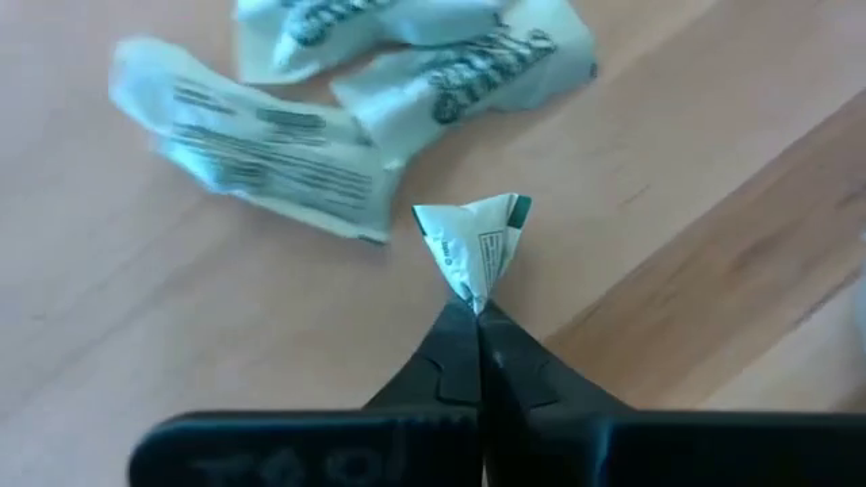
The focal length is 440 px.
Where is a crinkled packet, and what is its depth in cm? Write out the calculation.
Pixel: (278, 153)
Opposite edges: (233, 193), (270, 96)
Size in the image = sqrt((270 - 233)^2 + (193 - 96)^2) = 104 px
Physical size ≈ 2.3 cm
Distance = focal length * physical size / size in the image = 440 * 2.3 / 104 = 9.7 cm
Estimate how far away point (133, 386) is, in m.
0.10
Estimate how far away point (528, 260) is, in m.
0.11
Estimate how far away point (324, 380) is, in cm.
10.9
